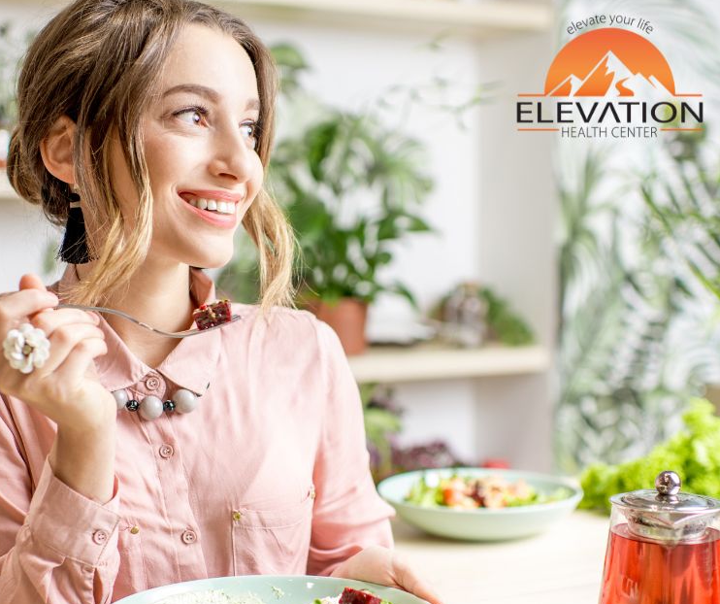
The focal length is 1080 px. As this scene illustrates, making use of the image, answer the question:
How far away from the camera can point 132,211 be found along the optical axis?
1.33 meters

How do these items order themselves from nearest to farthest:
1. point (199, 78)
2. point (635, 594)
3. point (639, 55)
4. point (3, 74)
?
point (635, 594) < point (199, 78) < point (639, 55) < point (3, 74)

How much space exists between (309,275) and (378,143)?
480mm

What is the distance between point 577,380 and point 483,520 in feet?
6.34

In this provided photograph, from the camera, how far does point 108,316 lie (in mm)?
1408

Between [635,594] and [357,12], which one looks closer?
[635,594]

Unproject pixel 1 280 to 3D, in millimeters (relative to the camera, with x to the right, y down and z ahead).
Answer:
(-1097, -67, 3318)

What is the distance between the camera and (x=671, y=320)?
3457 mm

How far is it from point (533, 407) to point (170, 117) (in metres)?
2.56

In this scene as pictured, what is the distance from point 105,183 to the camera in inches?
52.8

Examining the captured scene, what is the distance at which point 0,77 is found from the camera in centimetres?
315

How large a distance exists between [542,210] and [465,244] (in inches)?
17.4

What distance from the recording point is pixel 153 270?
4.53ft

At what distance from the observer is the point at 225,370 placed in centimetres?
141

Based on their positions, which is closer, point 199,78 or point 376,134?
point 199,78

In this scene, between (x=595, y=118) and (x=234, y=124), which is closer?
(x=234, y=124)

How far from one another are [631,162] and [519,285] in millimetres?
569

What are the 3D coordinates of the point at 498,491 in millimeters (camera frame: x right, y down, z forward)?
(229, 314, 1785)

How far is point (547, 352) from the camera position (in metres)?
3.57

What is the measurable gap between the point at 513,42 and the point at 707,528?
2886 mm

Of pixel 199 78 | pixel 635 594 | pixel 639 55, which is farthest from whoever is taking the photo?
pixel 639 55

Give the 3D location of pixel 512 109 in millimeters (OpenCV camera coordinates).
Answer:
(526, -662, 3723)

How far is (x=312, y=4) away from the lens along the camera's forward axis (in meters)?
3.22
